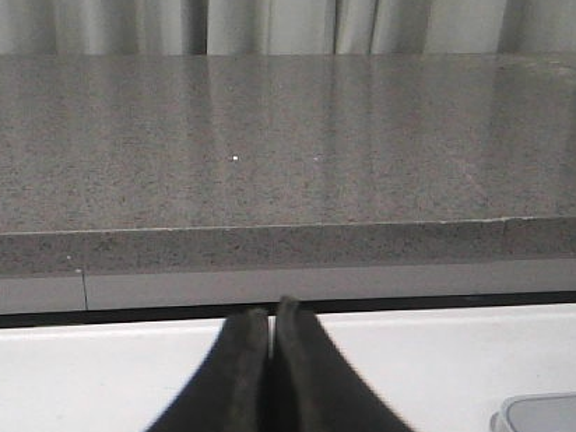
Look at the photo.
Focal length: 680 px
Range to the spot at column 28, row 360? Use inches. approximately 23 inches
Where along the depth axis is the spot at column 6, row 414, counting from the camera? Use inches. approximately 20 inches
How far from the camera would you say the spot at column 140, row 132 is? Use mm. approximately 787 millimeters
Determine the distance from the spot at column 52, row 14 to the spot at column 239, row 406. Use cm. approximately 116 centimeters
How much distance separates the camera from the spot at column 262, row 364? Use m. approximately 0.11 meters
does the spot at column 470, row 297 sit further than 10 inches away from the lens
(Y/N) Y
